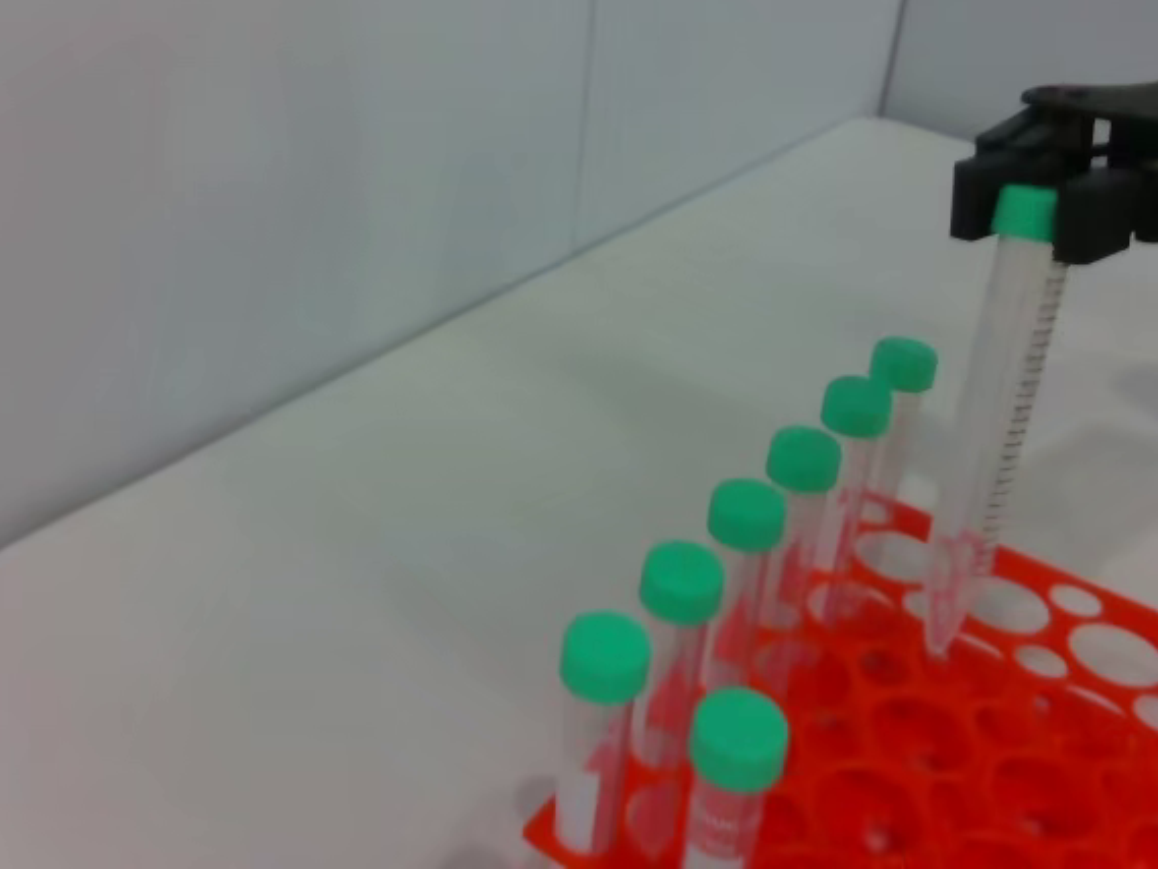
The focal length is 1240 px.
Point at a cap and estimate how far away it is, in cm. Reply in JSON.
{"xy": [739, 727], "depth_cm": 27.0}
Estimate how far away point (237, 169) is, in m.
0.51
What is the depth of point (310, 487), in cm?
52.9
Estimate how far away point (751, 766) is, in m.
0.27
